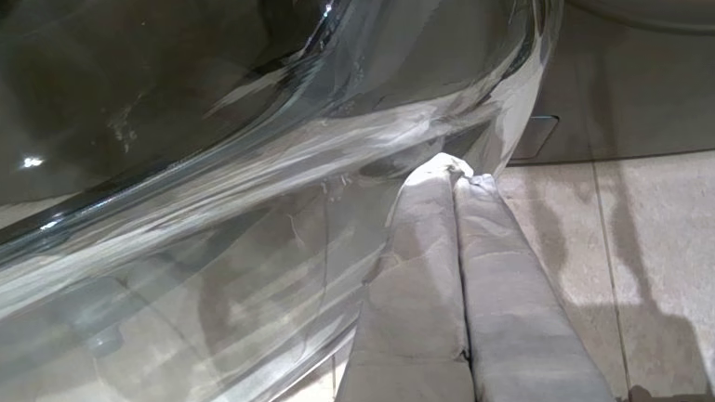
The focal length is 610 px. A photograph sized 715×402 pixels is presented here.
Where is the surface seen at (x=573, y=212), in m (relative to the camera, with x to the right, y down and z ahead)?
(0.275, 0.015, 0.754)

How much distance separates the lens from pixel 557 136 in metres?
0.689

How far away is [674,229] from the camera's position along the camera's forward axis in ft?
2.437

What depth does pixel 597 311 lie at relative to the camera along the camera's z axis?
712 mm

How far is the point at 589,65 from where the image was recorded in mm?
544

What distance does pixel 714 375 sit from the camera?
679 mm

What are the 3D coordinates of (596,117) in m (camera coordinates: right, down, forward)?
(0.260, -0.091, 0.646)

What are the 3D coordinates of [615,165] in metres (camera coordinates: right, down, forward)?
(0.338, -0.046, 0.771)

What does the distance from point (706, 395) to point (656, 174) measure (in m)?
0.280

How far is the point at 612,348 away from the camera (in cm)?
69.6

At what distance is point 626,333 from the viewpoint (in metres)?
0.700

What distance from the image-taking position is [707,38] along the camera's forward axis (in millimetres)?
507

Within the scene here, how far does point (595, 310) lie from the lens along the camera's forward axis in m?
0.712
